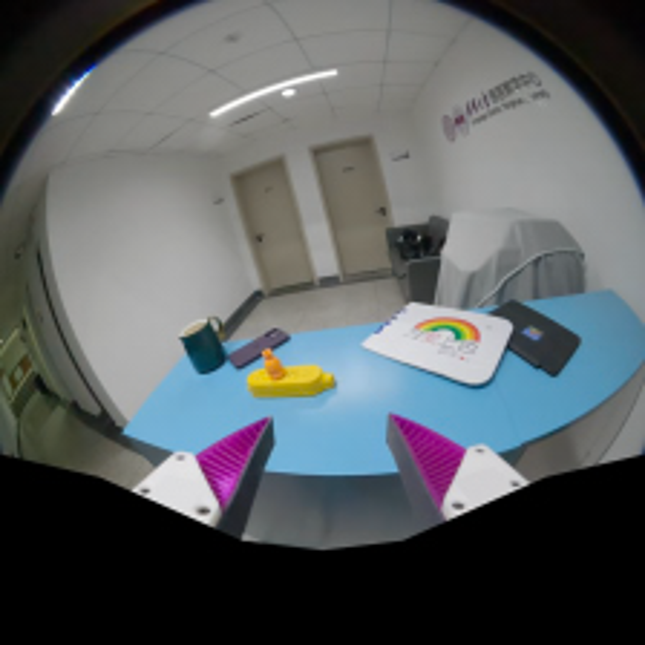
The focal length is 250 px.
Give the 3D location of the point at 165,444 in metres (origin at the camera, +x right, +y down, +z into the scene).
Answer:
(-0.310, 0.242, 0.377)

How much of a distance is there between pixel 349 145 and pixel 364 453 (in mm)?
3719

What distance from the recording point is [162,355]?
2012 mm

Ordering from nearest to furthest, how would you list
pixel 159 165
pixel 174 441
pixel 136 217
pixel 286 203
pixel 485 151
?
pixel 174 441 < pixel 485 151 < pixel 136 217 < pixel 159 165 < pixel 286 203

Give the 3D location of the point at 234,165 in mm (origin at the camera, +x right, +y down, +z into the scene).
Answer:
(-1349, -2385, 3132)

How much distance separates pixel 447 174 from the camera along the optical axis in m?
2.099

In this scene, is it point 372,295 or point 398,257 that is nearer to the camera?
point 398,257

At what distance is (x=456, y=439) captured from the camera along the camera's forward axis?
0.928 feet

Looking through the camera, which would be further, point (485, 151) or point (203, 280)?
point (203, 280)

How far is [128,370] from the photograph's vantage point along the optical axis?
5.179 ft

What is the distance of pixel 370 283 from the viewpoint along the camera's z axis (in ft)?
11.211

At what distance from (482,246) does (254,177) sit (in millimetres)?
3554

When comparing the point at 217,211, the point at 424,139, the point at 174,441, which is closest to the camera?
the point at 174,441

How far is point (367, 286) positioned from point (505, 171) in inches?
94.46

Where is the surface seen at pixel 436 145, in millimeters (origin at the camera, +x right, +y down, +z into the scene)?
(1270, -1979, 2077)

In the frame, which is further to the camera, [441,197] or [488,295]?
[441,197]

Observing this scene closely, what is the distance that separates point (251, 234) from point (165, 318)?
2099 mm

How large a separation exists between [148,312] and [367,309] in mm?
2226

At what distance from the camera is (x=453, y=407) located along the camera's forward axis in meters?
0.334

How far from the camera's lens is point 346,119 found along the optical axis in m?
2.631

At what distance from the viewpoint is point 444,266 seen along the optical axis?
40.15 inches

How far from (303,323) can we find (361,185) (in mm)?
2112

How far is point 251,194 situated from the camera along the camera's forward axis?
11.187 ft
